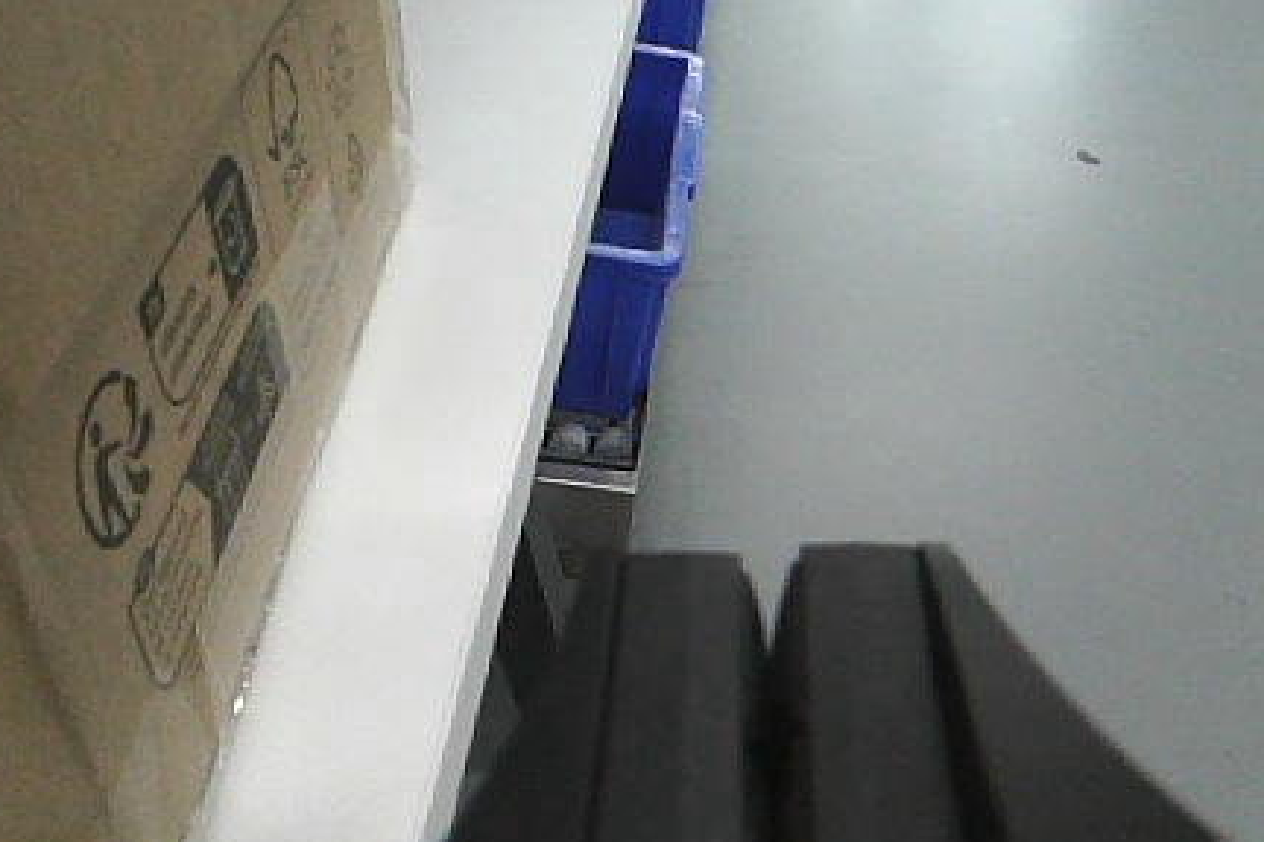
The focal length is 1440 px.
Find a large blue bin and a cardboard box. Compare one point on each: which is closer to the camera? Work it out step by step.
Large blue bin: at (612, 308), depth: about 133.2 cm
Cardboard box: at (112, 59), depth: about 24.9 cm
Compare the depths: 24.9 < 133.2
Closer to the camera: cardboard box
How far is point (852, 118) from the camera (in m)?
2.159
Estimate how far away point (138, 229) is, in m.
0.264
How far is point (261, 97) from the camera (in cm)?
33.8
